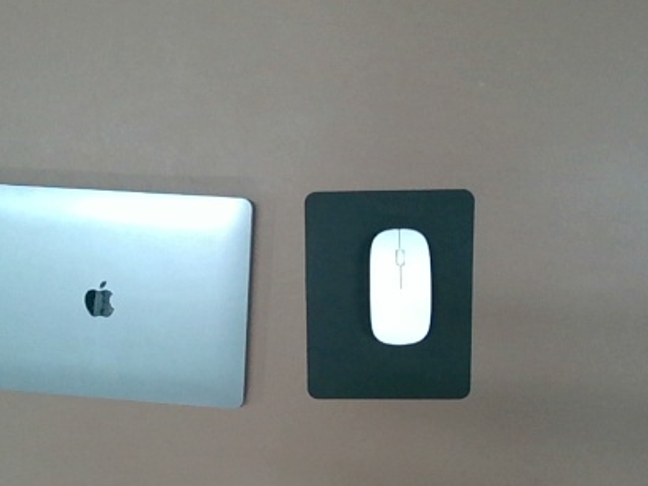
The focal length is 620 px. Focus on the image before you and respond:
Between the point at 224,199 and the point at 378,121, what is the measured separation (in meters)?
0.167

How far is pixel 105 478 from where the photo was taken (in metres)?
0.631

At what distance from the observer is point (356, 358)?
617mm

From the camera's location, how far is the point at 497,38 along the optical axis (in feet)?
1.974

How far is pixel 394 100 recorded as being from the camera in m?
0.607

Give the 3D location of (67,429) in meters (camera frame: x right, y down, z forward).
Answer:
(-0.273, 0.198, 0.630)

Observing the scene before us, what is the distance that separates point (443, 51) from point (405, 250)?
0.629 ft

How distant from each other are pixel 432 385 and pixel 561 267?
171 millimetres

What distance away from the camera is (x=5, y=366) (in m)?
0.624

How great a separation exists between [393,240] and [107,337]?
304 millimetres

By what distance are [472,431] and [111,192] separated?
435mm

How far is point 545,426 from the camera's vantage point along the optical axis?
61.5cm

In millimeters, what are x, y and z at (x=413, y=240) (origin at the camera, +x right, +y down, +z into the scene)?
(84, -1, 587)

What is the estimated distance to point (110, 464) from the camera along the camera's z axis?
0.630 meters

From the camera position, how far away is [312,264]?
0.615m

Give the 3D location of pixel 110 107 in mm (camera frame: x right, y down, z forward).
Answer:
(-211, -133, 615)

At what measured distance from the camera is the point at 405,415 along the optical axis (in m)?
0.619

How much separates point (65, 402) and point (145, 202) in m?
0.230
